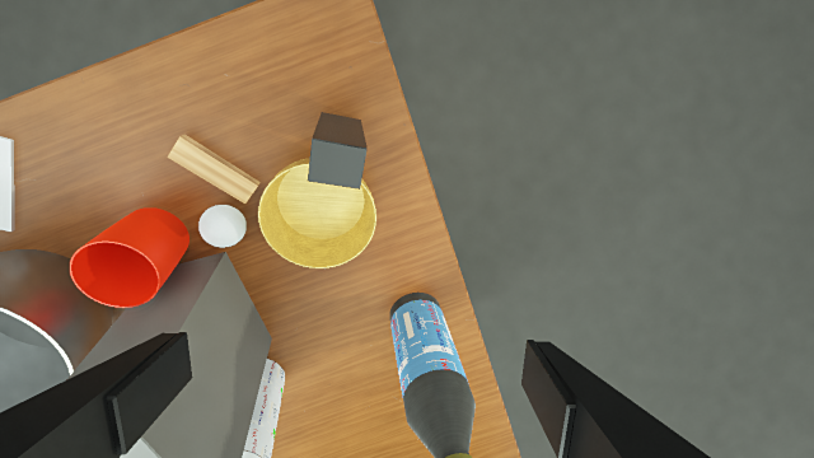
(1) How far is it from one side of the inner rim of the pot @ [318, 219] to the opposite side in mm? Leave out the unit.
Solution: 100
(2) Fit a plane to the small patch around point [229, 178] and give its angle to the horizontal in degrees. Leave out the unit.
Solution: 1
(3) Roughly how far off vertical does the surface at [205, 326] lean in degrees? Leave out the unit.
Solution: 0
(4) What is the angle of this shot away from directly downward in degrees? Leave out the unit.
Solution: 28
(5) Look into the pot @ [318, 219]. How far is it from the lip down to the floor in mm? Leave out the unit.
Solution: 43
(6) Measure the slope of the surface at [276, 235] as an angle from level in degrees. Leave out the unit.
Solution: 83
